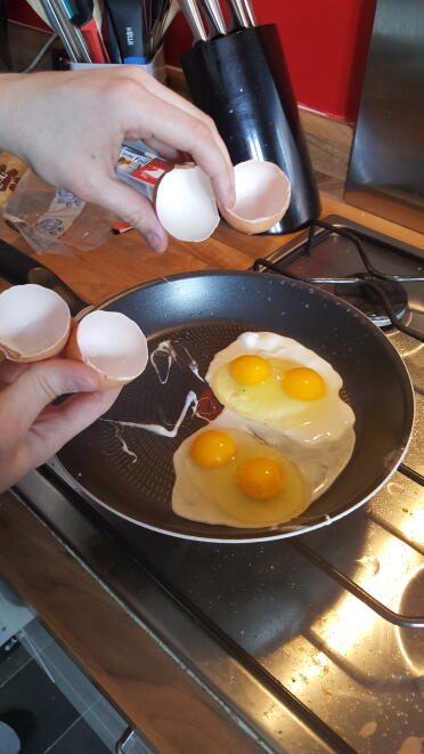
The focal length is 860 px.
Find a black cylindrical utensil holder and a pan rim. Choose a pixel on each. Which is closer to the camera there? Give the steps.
Black cylindrical utensil holder: pixel (254, 111), depth ≈ 77.9 cm
Pan rim: pixel (271, 533), depth ≈ 54.1 cm
Compare the depths: 54.1 < 77.9
Closer: pan rim
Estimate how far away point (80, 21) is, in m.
0.844
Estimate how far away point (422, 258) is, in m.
0.776
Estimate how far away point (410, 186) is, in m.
0.849
